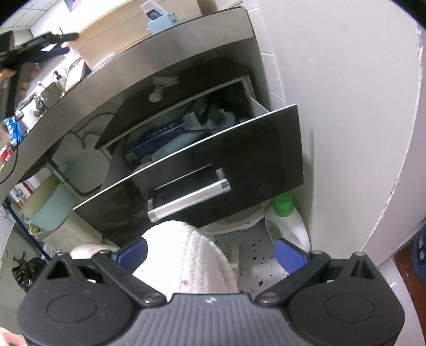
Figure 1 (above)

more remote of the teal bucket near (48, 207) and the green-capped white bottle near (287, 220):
teal bucket
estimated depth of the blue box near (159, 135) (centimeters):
54.5
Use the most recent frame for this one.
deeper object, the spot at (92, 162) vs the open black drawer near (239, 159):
spot at (92, 162)
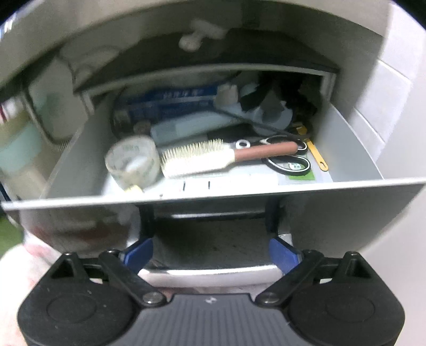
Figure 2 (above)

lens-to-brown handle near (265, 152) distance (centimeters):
29.3
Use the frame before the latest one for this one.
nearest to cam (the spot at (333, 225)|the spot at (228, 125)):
spot at (333, 225)
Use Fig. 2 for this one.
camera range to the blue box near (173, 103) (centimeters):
33.7
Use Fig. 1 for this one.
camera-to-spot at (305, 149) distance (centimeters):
36.9
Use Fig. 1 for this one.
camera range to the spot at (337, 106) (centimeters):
20.3
